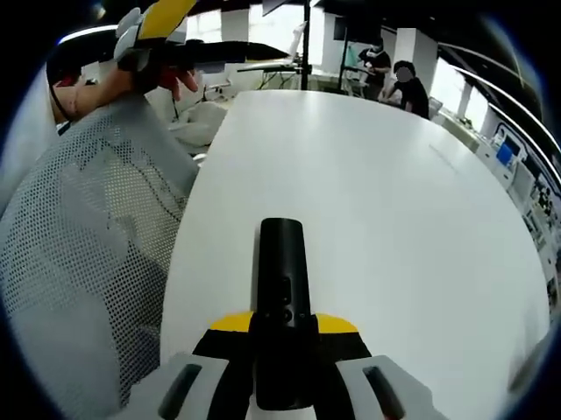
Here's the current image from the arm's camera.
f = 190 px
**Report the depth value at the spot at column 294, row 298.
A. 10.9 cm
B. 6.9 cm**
A

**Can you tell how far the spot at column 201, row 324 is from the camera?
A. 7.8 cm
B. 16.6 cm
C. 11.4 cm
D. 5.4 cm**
C

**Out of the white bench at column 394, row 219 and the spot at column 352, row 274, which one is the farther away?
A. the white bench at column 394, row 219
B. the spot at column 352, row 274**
A

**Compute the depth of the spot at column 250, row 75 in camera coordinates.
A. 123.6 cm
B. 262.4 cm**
B

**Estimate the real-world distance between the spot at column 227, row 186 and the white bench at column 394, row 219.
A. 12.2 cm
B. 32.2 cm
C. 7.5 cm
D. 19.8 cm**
D

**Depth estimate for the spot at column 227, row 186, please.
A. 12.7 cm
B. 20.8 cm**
B

